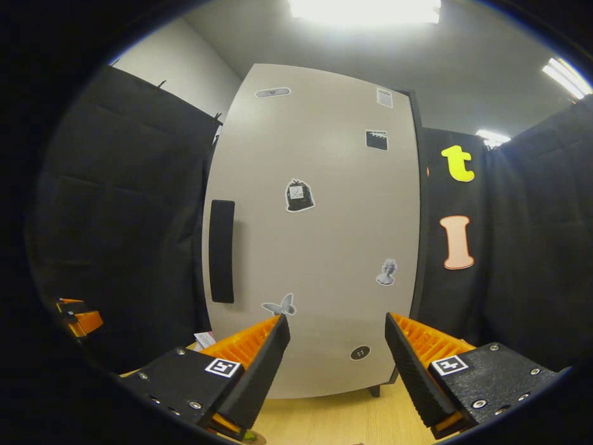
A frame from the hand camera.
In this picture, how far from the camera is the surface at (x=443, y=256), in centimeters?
71.6

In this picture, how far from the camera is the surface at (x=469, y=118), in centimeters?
124.8

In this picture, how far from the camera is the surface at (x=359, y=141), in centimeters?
29.9

